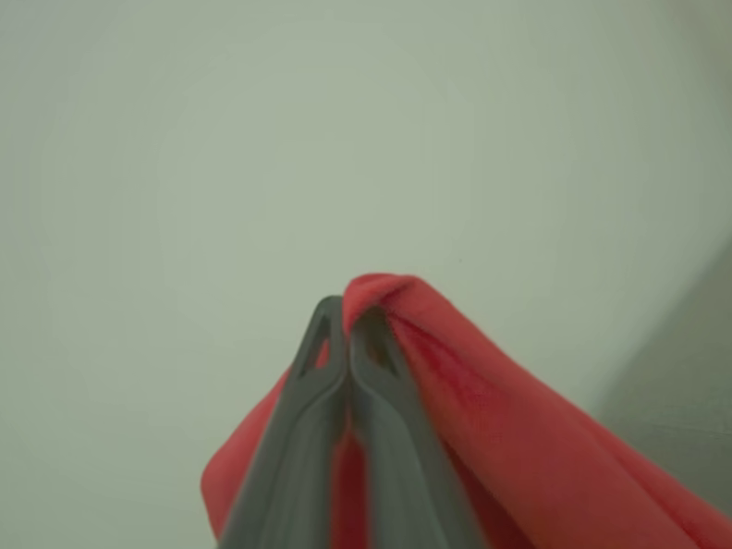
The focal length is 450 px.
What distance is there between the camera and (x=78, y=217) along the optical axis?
1.480ft

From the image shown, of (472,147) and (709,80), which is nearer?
(472,147)

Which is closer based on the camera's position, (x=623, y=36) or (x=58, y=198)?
(x=58, y=198)

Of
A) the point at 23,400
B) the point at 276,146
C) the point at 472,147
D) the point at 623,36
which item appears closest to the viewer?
the point at 23,400

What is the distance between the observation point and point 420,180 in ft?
2.040

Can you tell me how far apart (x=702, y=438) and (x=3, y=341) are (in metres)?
0.742

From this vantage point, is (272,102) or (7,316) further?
(272,102)

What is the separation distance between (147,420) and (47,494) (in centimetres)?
10.6

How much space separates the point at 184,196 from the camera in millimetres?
496

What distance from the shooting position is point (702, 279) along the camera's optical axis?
0.812 meters

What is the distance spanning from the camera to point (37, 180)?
1.437ft

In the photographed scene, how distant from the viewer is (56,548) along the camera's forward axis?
1.370 ft

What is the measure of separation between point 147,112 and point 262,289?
23.7cm

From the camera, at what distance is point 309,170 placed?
1.839 ft

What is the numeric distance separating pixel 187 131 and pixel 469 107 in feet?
1.335

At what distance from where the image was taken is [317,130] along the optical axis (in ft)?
1.867

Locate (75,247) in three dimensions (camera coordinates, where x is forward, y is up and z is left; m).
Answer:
(0.448, 0.027, 0.296)

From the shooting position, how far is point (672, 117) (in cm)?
83.9

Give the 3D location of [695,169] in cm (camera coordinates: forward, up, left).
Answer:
(84.7, 19.8, -62.3)

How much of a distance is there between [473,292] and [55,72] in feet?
1.852

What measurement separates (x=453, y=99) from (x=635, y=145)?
373mm

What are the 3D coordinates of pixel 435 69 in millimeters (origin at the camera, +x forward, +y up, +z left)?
(651, 302, -103)

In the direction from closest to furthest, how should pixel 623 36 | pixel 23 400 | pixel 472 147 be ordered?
1. pixel 23 400
2. pixel 472 147
3. pixel 623 36
